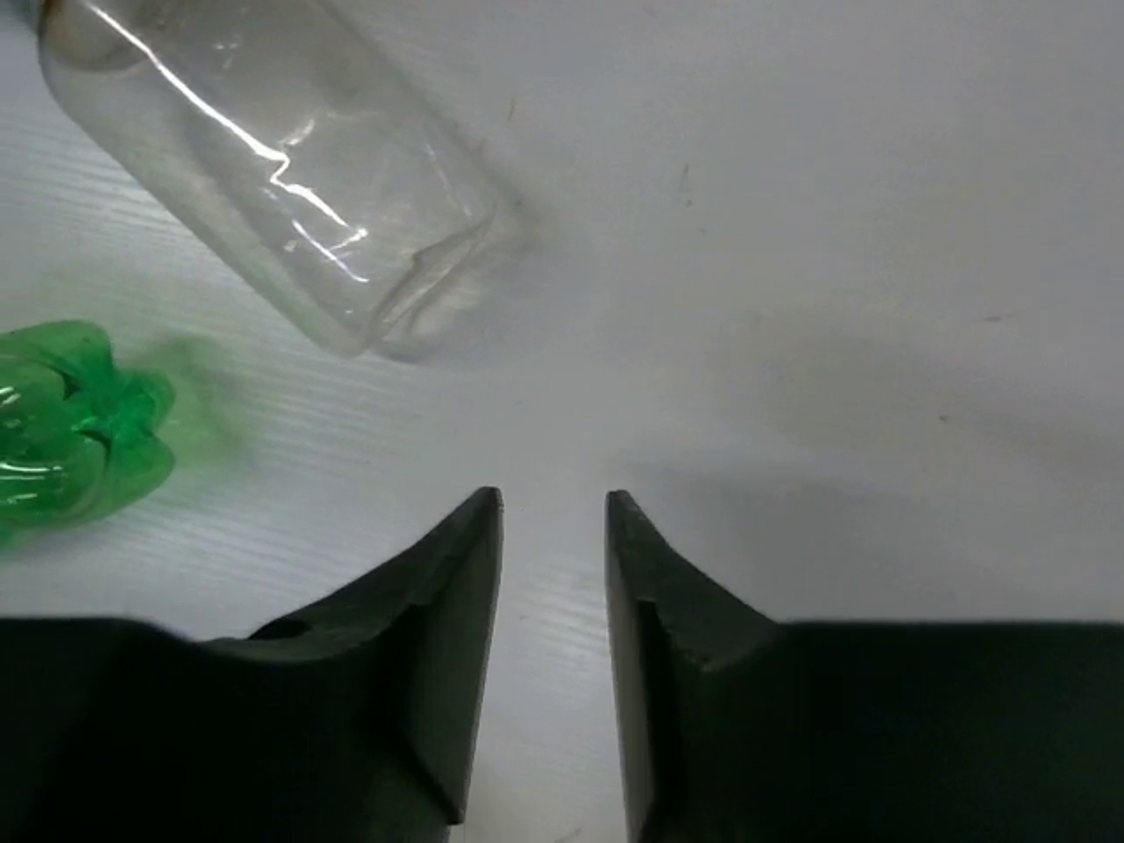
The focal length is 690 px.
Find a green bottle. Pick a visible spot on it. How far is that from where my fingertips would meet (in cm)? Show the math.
Where the fingertips would meet: at (550, 505), depth ≈ 14.9 cm
Green bottle: at (83, 455), depth ≈ 19.6 cm
Ahead = object depth - fingertip depth = 19.6 - 14.9 = 4.7 cm
Right of the fingertips ≈ -13.6 cm
Down from the fingertips ≈ -0.8 cm
Straight-line distance = √(ahead² + right² + down²) = √(4.7² + (-13.6)² + (-0.8)²) = 14.4 cm
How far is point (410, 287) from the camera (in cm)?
24.0
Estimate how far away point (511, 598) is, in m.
0.256
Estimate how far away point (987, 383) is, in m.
0.246
